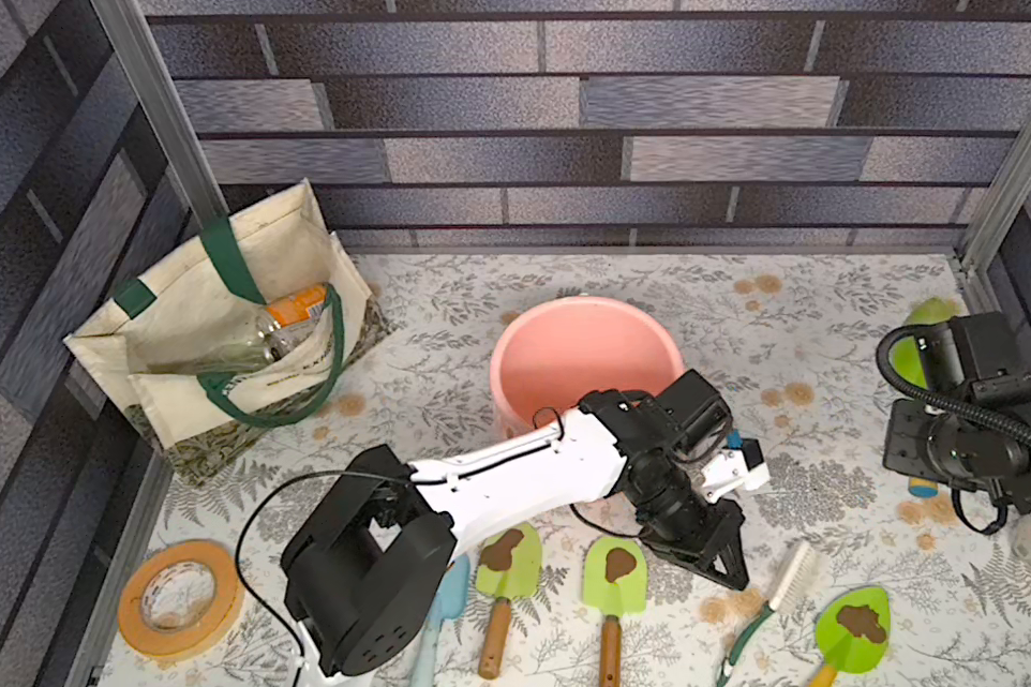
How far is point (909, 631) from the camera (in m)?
0.867
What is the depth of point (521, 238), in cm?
126.8
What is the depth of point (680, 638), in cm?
86.1
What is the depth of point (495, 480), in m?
0.543
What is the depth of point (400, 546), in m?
0.486
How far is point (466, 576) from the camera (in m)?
0.891
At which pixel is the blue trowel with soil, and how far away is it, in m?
(426, 654), 0.838 m
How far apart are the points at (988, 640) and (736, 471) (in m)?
0.363
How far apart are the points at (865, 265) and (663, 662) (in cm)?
70.0
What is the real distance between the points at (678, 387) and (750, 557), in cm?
32.0
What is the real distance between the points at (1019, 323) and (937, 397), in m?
0.692
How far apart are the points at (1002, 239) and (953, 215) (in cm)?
8.3
